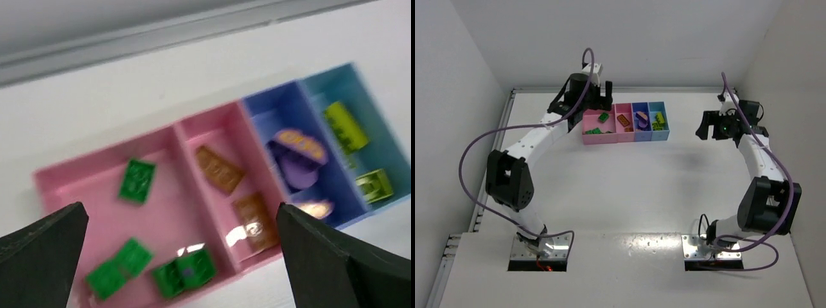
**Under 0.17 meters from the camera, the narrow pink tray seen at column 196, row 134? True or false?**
False.

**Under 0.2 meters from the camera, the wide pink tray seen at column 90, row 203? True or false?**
False.

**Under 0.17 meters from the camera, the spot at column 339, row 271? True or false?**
True.

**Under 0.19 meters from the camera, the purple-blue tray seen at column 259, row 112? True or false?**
False.

